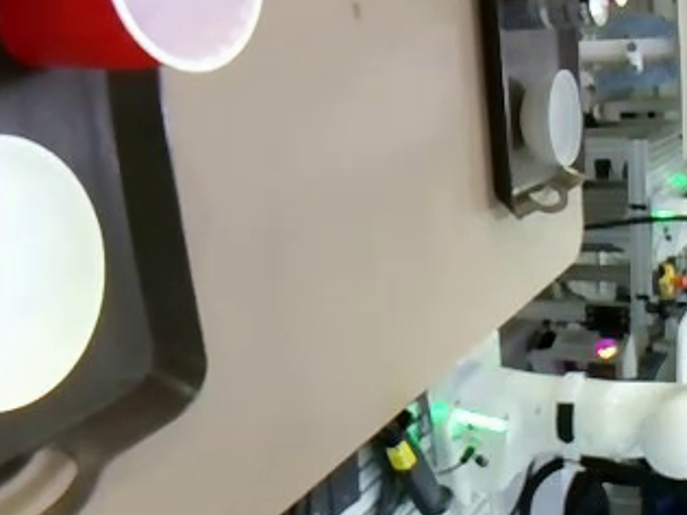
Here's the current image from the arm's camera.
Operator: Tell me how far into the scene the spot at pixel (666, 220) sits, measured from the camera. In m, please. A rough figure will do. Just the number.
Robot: 2.7
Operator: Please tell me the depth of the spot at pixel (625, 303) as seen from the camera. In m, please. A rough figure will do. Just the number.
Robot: 2.9
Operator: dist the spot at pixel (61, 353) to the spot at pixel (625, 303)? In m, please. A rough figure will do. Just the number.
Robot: 2.8
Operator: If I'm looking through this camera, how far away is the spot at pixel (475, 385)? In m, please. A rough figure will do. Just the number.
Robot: 1.3
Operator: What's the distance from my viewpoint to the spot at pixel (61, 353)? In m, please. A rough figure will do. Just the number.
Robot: 0.4
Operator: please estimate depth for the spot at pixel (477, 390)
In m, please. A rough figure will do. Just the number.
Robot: 1.3
